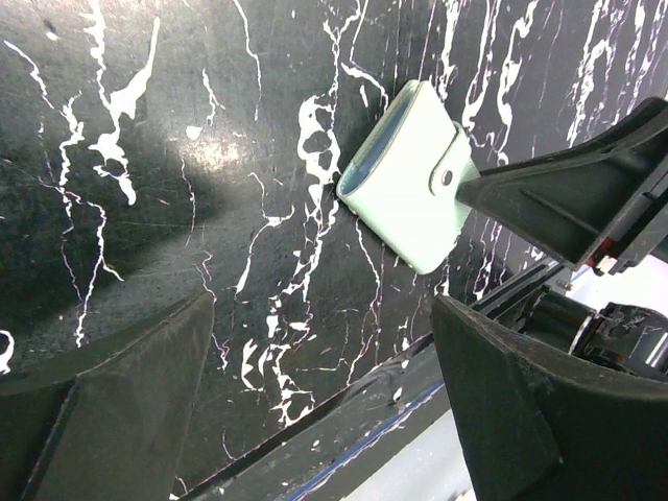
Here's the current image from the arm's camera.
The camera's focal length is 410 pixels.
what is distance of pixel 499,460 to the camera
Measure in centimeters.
Its depth is about 9.3 cm.
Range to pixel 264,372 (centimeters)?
Close to 23.5 cm.
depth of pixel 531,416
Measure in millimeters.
The depth is 79 mm.
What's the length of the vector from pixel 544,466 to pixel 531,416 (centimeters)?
It's about 0.9 cm.
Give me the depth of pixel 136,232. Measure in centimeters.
Looks like 15.8 cm.
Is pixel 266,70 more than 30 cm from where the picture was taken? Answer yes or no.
No.
